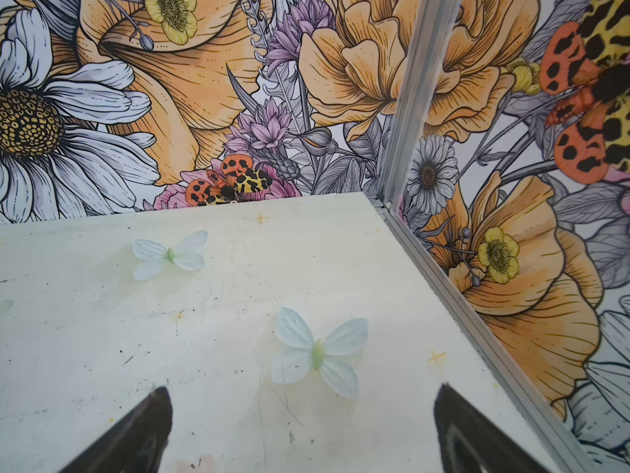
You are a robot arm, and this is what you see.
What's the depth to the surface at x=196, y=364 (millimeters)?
It's 252 millimeters away.
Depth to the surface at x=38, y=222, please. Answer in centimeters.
42.3 centimeters from the camera.
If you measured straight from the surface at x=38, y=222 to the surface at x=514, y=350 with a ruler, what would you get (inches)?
Around 28.8 inches.
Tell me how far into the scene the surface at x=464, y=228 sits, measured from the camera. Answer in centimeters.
The depth is 39.4 centimeters.
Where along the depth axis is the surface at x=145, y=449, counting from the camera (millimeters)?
It's 74 millimeters away.
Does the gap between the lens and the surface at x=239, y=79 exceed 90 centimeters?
no
